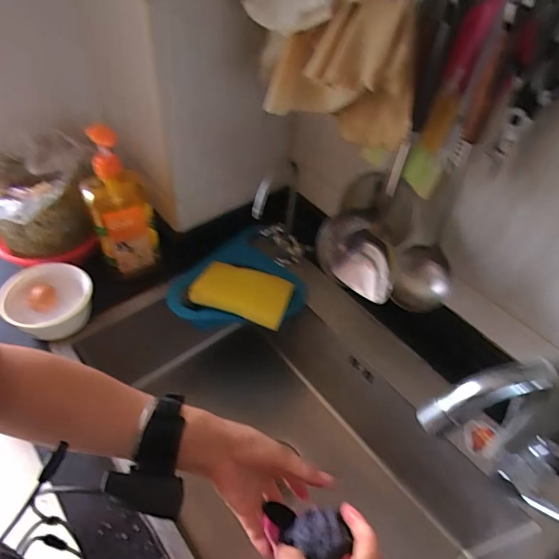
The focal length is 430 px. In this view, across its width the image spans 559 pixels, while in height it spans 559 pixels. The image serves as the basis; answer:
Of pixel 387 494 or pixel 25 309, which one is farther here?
pixel 387 494

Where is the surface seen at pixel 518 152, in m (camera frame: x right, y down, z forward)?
(0.264, -0.140, 0.479)

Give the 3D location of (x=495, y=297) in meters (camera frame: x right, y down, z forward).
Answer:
(0.308, 0.026, 0.619)

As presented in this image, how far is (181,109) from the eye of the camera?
2.582 feet

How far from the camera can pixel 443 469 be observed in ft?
2.12

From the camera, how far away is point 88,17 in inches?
28.81

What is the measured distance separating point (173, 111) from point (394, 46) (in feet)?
1.69

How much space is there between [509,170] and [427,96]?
5.15 inches

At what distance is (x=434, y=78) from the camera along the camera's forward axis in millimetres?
449

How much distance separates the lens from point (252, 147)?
773 mm

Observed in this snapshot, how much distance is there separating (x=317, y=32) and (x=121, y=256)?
0.47 m

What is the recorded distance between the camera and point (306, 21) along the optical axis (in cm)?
46.0

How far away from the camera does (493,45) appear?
17.32 inches

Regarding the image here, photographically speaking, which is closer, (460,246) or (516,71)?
(516,71)

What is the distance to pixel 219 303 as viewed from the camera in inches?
28.15

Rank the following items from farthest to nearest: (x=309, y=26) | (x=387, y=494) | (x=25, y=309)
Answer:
(x=387, y=494) → (x=25, y=309) → (x=309, y=26)

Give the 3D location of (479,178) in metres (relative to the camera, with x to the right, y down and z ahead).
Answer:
(0.241, -0.122, 0.524)

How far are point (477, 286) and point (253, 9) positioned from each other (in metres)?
0.49

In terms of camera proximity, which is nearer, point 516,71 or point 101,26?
point 516,71

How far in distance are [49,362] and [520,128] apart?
518 millimetres

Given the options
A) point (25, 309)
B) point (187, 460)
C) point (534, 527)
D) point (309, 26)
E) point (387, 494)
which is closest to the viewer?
point (187, 460)

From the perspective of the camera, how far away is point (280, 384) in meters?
0.90

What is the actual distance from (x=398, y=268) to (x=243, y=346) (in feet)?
1.48
